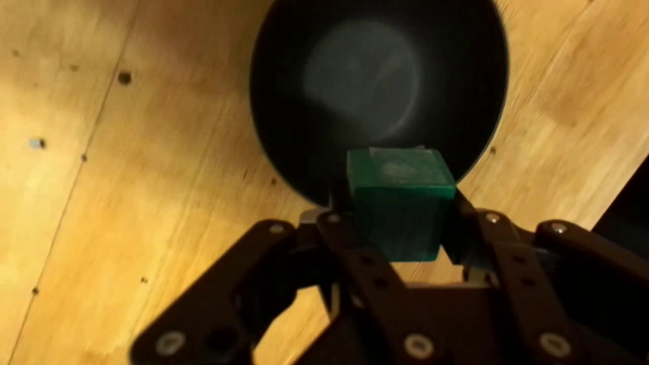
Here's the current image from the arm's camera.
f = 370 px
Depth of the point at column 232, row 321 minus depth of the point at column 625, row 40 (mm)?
About -241 mm.
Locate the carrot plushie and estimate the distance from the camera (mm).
The camera can't see the carrot plushie from here.
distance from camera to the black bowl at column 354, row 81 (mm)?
About 288 mm.
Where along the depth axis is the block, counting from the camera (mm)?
About 143 mm.
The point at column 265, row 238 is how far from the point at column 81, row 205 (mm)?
About 257 mm.
